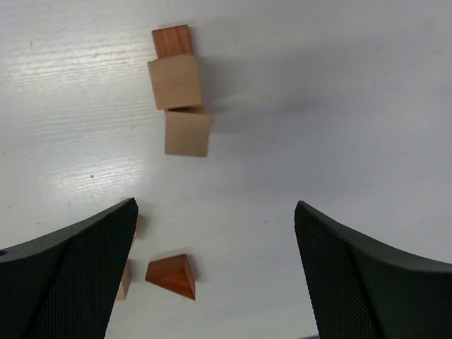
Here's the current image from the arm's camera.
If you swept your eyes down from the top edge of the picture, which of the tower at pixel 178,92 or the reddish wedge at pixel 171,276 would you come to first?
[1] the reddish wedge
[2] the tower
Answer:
2
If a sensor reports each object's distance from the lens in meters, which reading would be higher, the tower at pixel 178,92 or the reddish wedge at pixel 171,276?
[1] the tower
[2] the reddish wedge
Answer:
2
